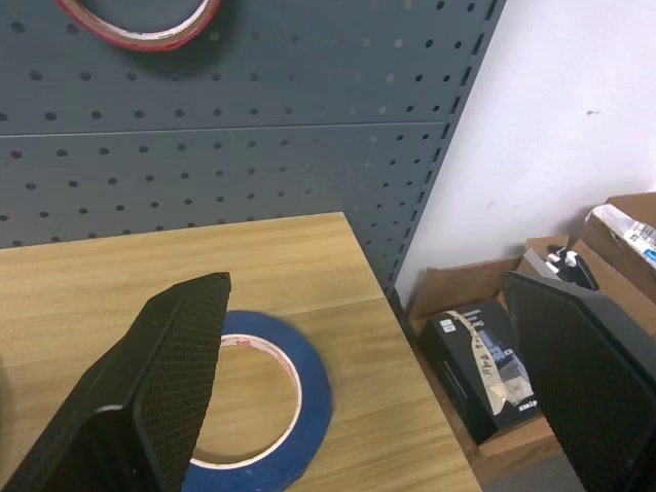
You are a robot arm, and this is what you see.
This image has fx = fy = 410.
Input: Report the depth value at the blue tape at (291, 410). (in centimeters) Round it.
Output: about 24 centimeters
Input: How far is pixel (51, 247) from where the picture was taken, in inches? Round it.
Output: about 12 inches
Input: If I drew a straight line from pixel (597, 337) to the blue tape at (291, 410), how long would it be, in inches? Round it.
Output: about 8 inches
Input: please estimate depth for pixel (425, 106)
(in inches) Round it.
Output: about 13 inches
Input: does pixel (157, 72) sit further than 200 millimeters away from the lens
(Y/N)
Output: Y
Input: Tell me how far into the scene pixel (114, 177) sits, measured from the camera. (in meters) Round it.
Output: about 0.28 meters
